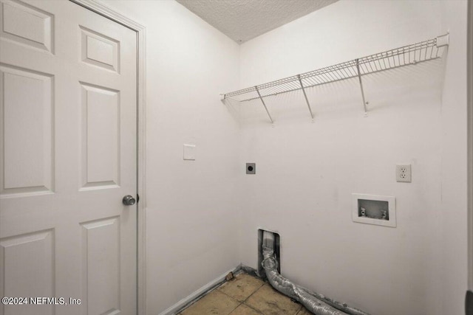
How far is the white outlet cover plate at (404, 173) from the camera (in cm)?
132.2
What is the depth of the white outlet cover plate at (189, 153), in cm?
164.3
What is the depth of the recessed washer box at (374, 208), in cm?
144.0
